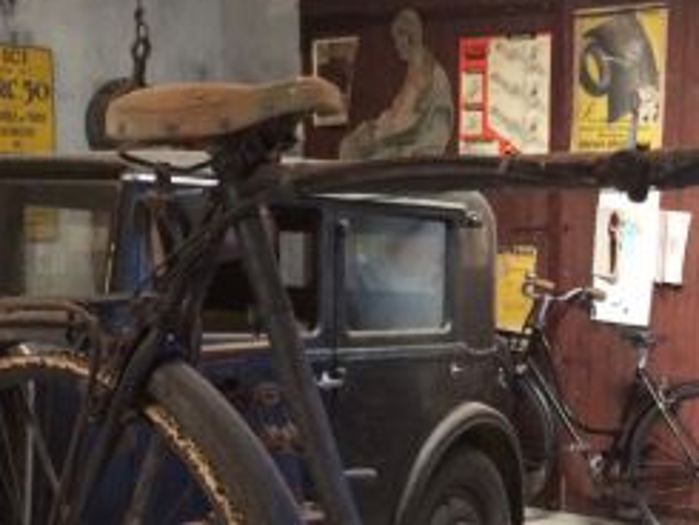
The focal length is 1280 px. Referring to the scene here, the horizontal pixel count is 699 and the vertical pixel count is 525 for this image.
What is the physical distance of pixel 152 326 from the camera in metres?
1.66

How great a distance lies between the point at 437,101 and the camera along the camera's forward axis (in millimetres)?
5848

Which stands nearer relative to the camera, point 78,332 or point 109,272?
point 78,332

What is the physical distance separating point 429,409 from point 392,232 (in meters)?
0.53

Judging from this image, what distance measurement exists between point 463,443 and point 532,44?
7.52ft

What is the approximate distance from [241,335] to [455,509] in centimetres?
113

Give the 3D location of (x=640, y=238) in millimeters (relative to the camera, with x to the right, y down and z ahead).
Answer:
(1197, -97, 5259)

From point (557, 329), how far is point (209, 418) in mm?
4128

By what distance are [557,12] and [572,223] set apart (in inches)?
34.8

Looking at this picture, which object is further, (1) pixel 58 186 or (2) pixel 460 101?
(2) pixel 460 101

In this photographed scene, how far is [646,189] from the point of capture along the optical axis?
132 centimetres

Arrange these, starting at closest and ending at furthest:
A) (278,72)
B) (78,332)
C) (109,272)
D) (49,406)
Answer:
(78,332), (49,406), (109,272), (278,72)

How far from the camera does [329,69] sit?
6307mm

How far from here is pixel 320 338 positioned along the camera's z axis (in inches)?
133

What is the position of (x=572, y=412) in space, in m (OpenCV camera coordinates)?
(0.96, 0.64, 5.44)

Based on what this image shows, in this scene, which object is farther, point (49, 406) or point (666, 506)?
point (666, 506)

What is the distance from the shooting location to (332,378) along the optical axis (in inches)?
133

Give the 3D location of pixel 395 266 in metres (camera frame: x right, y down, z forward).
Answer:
(0.13, 0.01, 3.70)

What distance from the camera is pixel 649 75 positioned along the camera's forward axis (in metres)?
5.22

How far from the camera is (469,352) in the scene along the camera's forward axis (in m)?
3.92

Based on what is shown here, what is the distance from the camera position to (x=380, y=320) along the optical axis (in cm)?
361

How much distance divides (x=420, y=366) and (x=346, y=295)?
1.26ft

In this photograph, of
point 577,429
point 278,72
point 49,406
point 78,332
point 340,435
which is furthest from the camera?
point 278,72
